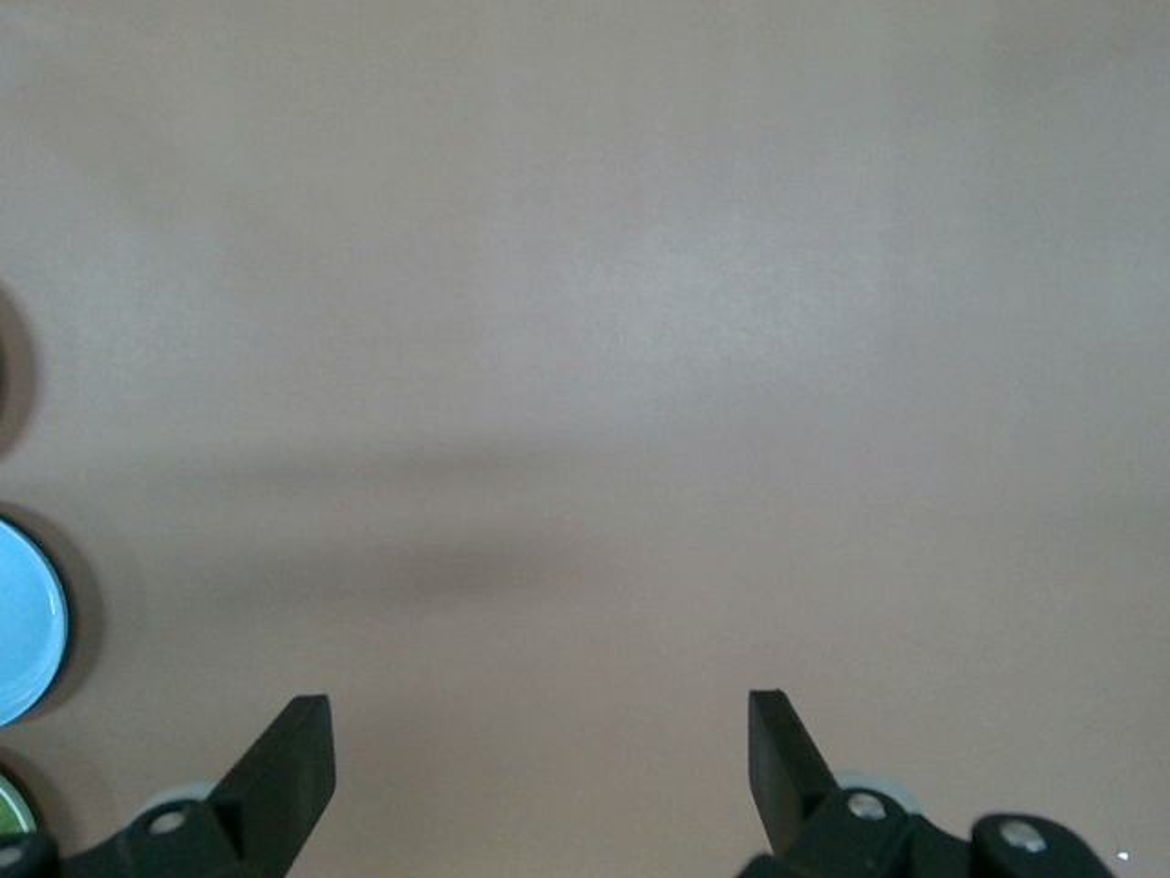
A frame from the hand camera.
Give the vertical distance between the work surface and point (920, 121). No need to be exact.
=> About 0 inches.
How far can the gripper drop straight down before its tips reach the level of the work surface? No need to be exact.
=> About 17 inches.
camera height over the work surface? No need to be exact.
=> About 23 inches.
